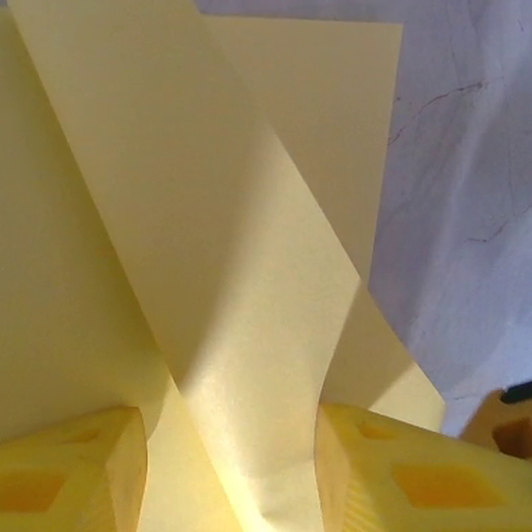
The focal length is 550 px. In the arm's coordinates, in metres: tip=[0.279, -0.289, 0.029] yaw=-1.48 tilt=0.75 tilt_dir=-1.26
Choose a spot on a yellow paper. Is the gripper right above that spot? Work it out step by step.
Yellow paper: at (247, 284)
Spot straight below the gripper: (226, 434)
Gap right in the image ≈ 0.000 m
Gap up in the image ≈ 0.030 m
Image right, in the arm's axes = (cos(yaw), sin(yaw)) = (cos(-1.48), sin(-1.48)) = (0.091, -0.996)
Image up, in the arm's axes = (-sin(yaw), cos(yaw)) = (0.996, 0.091)
Move = gap right · image right + gap up · image up = 0.000 · (0.091, -0.996) + 0.030 · (0.996, 0.091) = (0.030, 0.003) m
New position = tip + move = (0.279, -0.289) + (0.030, 0.003) = (0.309, -0.286) m
Length of the move = √(0.030² + 0.003²) = 0.030 m
Lined up (within 0.02 m)? 0.030 ≥ 0.02, so no
